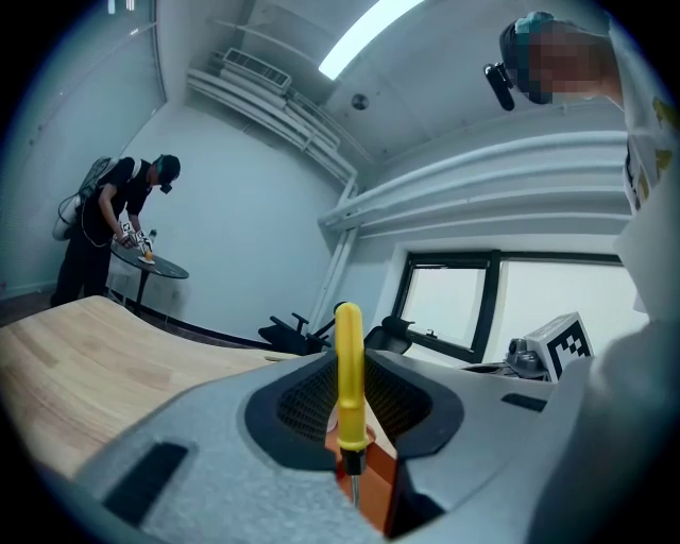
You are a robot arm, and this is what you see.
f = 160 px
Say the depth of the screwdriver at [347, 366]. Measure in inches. 3.8 inches
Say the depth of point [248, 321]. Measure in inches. 71.8 inches
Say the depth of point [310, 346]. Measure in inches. 54.9 inches
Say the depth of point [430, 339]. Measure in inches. 51.0 inches
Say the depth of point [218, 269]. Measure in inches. 62.9 inches
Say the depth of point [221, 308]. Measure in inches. 64.4 inches
